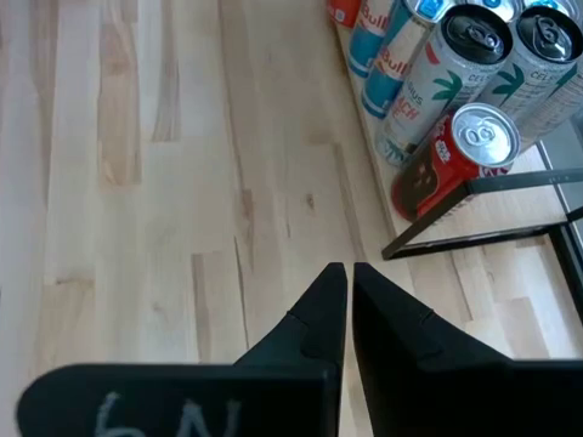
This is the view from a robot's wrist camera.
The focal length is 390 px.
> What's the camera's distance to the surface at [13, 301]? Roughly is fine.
The camera sees the surface at [13, 301] at a depth of 37 centimeters.
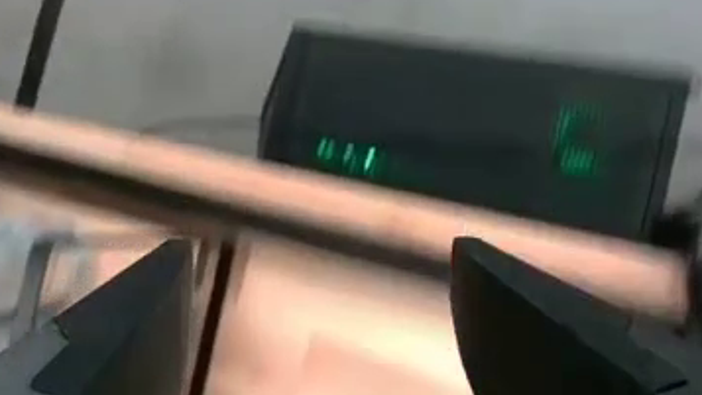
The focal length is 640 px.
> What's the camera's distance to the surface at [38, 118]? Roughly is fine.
The camera sees the surface at [38, 118] at a depth of 50 centimeters.
